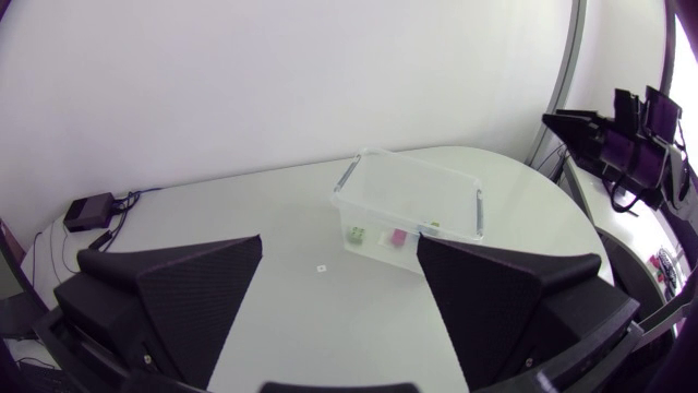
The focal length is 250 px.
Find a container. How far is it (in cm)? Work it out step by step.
Position in the image: (404, 198)
Endpoints: (393, 264), (424, 161)
Apparent span = sqrt((424 - 393)^2 + (264 - 161)^2) = 108 px
True span: about 23.3 cm
Depth = focal length * true span / apparent span = 250 * 23.3 / 108 = 53.9 cm
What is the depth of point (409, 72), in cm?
70.7
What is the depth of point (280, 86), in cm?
63.0
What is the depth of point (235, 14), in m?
0.47
